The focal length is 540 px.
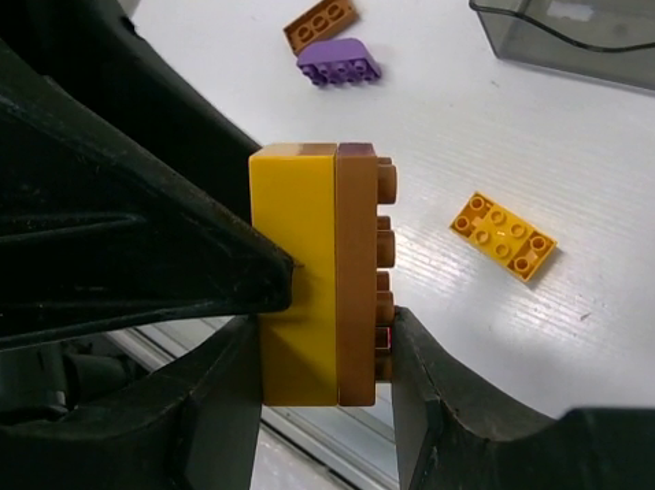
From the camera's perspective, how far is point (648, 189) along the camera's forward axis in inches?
12.66

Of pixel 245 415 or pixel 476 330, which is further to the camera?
pixel 476 330

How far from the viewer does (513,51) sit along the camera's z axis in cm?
36.9

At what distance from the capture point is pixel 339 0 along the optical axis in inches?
18.33

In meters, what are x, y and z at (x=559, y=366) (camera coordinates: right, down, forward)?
(0.142, 0.074, 0.322)

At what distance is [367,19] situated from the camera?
0.454 m

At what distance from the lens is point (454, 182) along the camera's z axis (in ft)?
1.256

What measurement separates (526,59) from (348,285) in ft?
1.035

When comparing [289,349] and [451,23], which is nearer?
[289,349]

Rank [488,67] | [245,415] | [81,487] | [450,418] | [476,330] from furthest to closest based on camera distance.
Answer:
[488,67]
[476,330]
[245,415]
[450,418]
[81,487]

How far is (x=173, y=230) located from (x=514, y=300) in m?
0.280

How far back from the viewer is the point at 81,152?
0.106 meters

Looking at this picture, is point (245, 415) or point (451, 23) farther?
point (451, 23)

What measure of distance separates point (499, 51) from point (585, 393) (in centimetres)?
23.9

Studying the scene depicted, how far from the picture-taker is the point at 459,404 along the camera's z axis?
0.080 metres

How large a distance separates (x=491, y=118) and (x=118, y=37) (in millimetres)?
290

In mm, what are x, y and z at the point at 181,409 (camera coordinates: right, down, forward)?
(-21, 24, 79)

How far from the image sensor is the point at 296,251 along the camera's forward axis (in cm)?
12.2

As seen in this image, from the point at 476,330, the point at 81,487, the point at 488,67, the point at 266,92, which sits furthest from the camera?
the point at 266,92

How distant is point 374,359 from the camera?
13.0cm

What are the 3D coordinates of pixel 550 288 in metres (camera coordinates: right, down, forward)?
(0.142, 0.027, 0.335)

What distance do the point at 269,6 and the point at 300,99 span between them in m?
0.115

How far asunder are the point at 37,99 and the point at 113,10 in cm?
7.1
